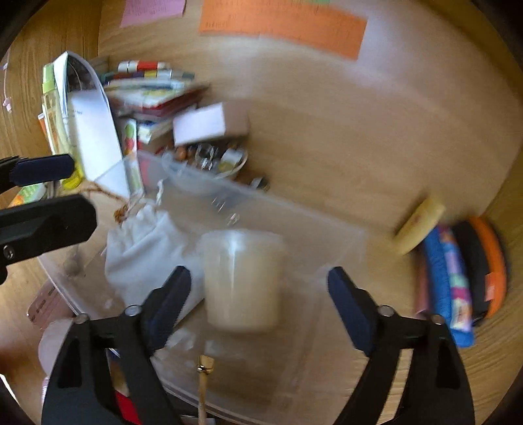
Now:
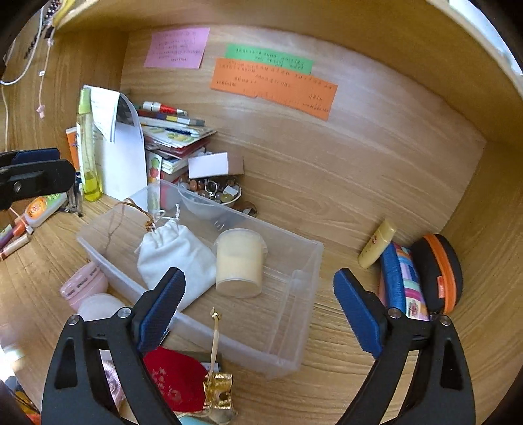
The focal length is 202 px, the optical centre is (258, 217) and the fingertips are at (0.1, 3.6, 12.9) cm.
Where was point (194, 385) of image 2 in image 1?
out of view
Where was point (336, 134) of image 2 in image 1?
[370, 80]
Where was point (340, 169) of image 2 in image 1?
[376, 126]
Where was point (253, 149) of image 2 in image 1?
[260, 101]
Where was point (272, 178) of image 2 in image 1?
[287, 139]
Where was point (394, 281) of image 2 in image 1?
[438, 276]
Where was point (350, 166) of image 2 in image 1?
[388, 123]
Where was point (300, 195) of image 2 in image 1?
[326, 160]
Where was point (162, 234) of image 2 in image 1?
[132, 230]
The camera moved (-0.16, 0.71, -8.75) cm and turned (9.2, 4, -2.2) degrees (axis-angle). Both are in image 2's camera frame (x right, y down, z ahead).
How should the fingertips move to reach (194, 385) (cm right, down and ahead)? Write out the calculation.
Match in image 1: out of view, so can't triangulate
Depth ≈ 11.8 cm
Right of the camera ≈ -5.3 cm
Down from the camera ≈ 14.0 cm
Offset = (right, down, depth) - fingertips = (-5.3, 14.0, 11.8) - (0.1, 3.6, 12.9) = (-5.4, 10.4, -1.1) cm
Would the fingertips close on that exact spot? no
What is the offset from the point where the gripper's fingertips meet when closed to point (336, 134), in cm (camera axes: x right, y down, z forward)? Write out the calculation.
Match in image 1: (370, 80)
Lens distortion: too large to triangulate
Depth ≈ 28.7 cm
Right of the camera ≈ 12.6 cm
Down from the camera ≈ -13.2 cm
Offset = (right, down, depth) - fingertips = (12.6, -13.2, 28.7) - (0.1, 3.6, 12.9) = (12.5, -16.8, 15.8) cm
Would the fingertips close on that exact spot? no
